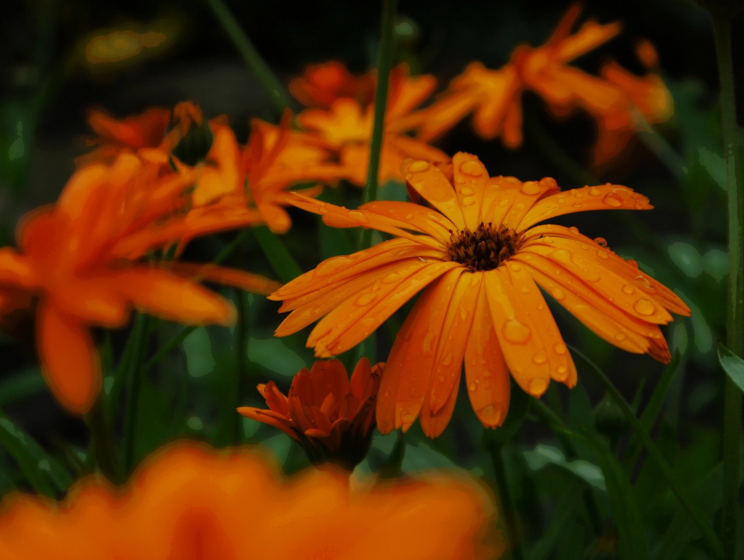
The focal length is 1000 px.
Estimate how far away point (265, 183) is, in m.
0.212
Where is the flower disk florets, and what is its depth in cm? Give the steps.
Position in the image: (483, 246)
Edges: (447, 252), (521, 241)
Apparent size = √((521 − 447)² + (252 − 241)²) = 75 px
Physical size ≈ 1.4 cm
Depth = focal length × physical size ÷ apparent size = 1000 × 1.4 ÷ 75 = 18.7 cm
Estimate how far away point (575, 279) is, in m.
0.164
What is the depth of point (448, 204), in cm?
19.5
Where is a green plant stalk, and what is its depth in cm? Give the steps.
Position in the image: (658, 459)
Edges: (571, 346), (721, 557)
Apparent size = √((721 − 571)² + (557 − 346)²) = 259 px
Physical size ≈ 4.2 cm
Depth = focal length × physical size ÷ apparent size = 1000 × 4.2 ÷ 259 = 16.2 cm
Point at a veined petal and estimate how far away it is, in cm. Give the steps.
Position in the image: (420, 352)
Edges: (396, 428), (450, 270)
Apparent size = √((450 − 396)² + (428 − 270)²) = 167 px
Physical size ≈ 2.6 cm
Depth = focal length × physical size ÷ apparent size = 1000 × 2.6 ÷ 167 = 15.6 cm
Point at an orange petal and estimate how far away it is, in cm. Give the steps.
Position in the image: (454, 339)
Edges: (437, 434), (470, 272)
Apparent size = √((470 − 437)² + (434 − 272)²) = 165 px
Physical size ≈ 2.6 cm
Depth = focal length × physical size ÷ apparent size = 1000 × 2.6 ÷ 165 = 15.8 cm
